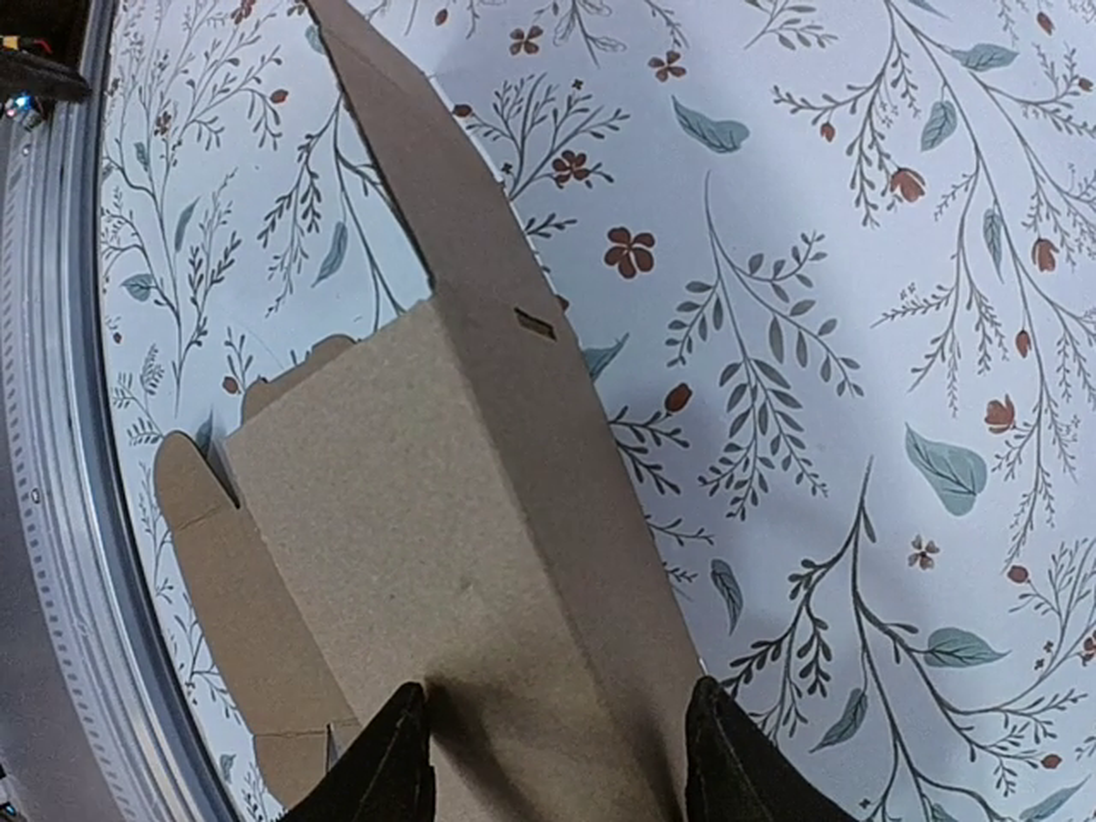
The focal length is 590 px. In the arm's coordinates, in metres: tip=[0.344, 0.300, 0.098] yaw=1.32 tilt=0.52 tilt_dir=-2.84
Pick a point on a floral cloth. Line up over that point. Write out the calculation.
Floral cloth: pixel (809, 221)
Going straight down, the gripper lands at: (557, 709)
Offset right in the picture: about 0.058 m
Offset up in the picture: about 0.108 m
Picture right, in the arm's axes = (cos(yaw), sin(yaw)) = (cos(1.32), sin(1.32)) = (0.248, 0.969)
Picture up, in the arm's axes = (-sin(yaw), cos(yaw)) = (-0.969, 0.248)
Move = offset right * picture right + offset up * picture up = 0.058 * (0.248, 0.969) + 0.108 * (-0.969, 0.248) = (-0.090, 0.083) m
Target = tip + move = (0.344, 0.300) + (-0.090, 0.083) = (0.254, 0.383) m
Length of the move = sqrt((-0.090)^2 + 0.083^2) = 0.122 m
Lined up before moving (within 0.02 m)? 0.122 >= 0.02, so no
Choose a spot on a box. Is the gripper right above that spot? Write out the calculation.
Box: pixel (423, 514)
Going straight down, the gripper lands at: (557, 709)
Offset right in the picture: about -0.017 m
Offset up in the picture: about 0.037 m
Picture right, in the arm's axes = (cos(yaw), sin(yaw)) = (cos(1.32), sin(1.32)) = (0.248, 0.969)
Picture up, in the arm's axes = (-sin(yaw), cos(yaw)) = (-0.969, 0.248)
Move = offset right * picture right + offset up * picture up = -0.017 * (0.248, 0.969) + 0.037 * (-0.969, 0.248) = (-0.040, -0.007) m
Target = tip + move = (0.344, 0.300) + (-0.040, -0.007) = (0.304, 0.293) m
Length of the move = sqrt((-0.040)^2 + (-0.007)^2) = 0.041 m
Lined up (within 0.02 m)? 0.041 >= 0.02, so no
